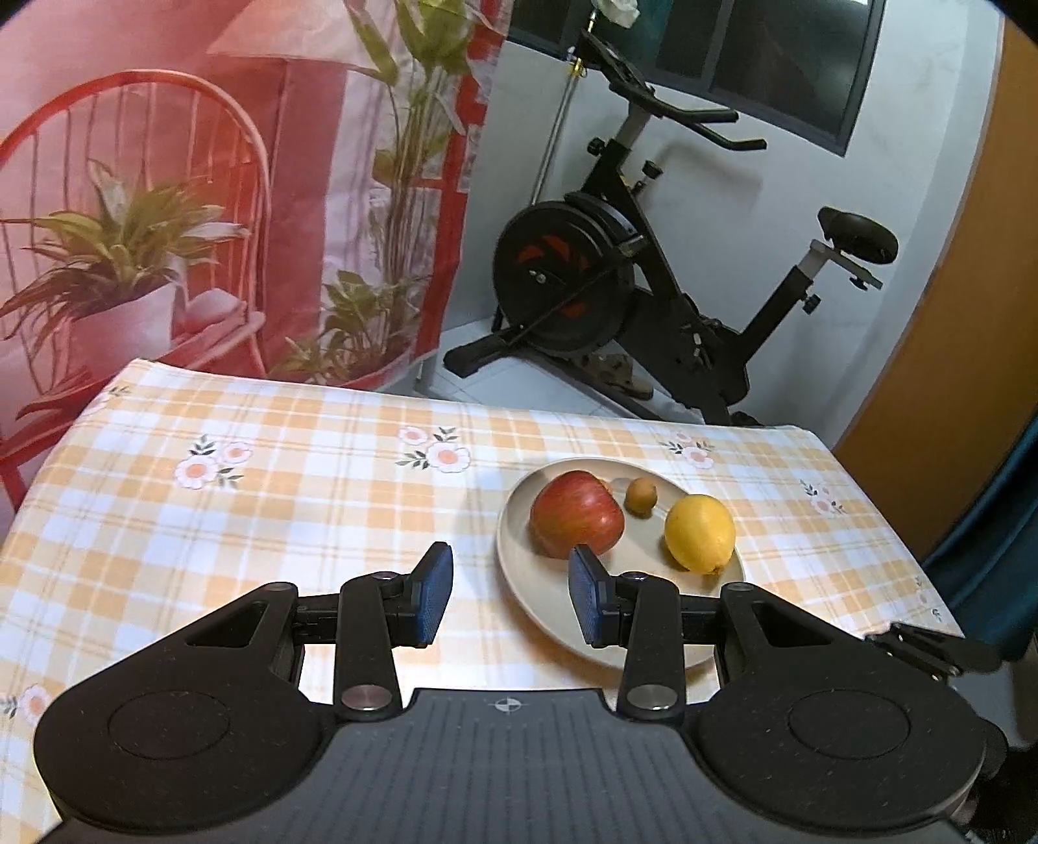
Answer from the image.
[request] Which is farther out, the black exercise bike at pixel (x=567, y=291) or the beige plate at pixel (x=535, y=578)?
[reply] the black exercise bike
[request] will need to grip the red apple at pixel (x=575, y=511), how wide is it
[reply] 0.064 meters
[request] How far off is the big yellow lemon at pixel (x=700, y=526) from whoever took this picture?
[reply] 0.339 meters
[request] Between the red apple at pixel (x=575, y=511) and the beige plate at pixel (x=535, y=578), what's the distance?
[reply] 0.056 meters
